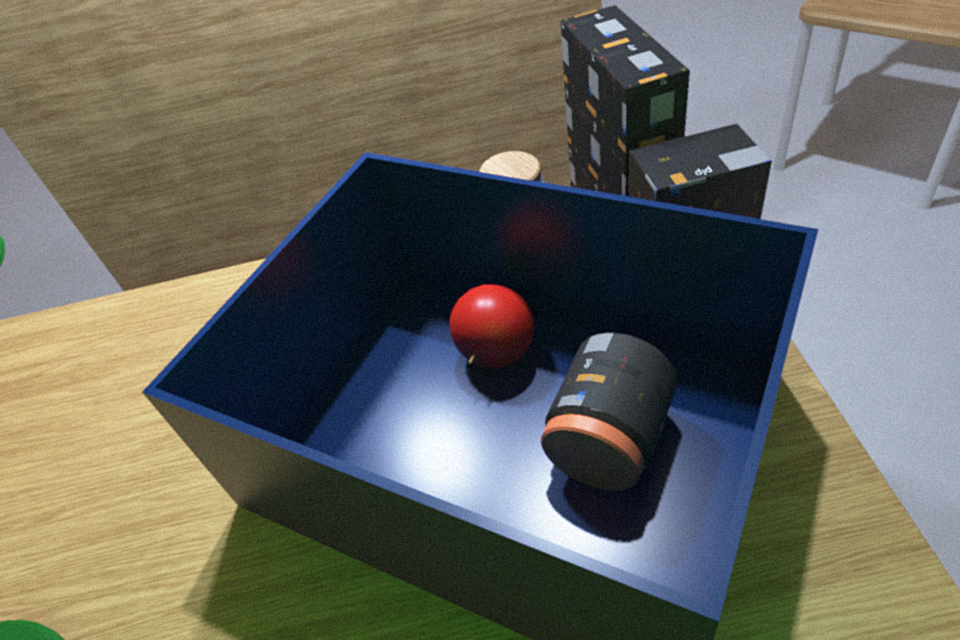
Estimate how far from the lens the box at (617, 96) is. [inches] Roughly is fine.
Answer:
24
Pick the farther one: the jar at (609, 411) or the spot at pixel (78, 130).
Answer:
spot at pixel (78, 130)
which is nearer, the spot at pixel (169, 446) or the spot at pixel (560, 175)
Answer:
spot at pixel (169, 446)
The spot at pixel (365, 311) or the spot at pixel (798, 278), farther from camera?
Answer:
spot at pixel (365, 311)
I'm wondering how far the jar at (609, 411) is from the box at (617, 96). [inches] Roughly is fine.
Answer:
11
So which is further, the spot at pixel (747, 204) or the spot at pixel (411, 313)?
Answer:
spot at pixel (411, 313)
